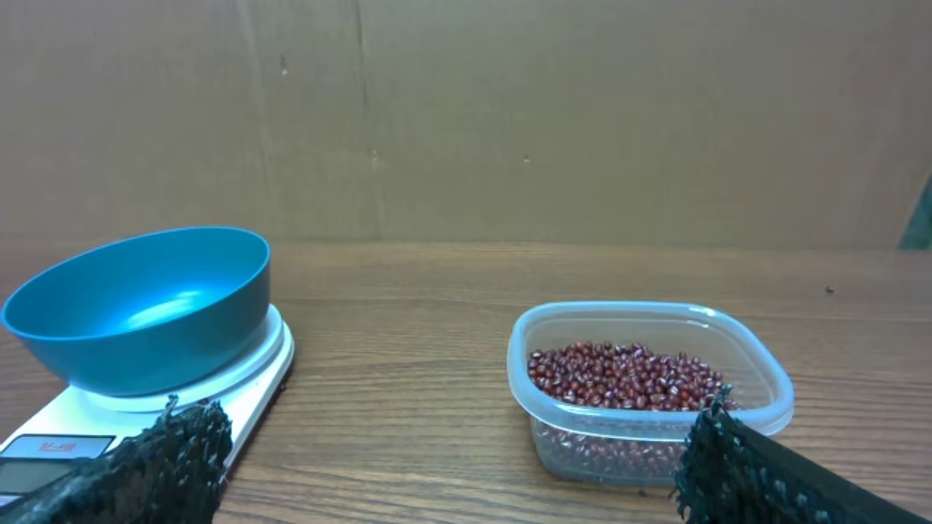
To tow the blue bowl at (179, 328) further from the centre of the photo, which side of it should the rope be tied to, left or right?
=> Left.
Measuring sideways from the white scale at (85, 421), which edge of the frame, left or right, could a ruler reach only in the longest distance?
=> Right.
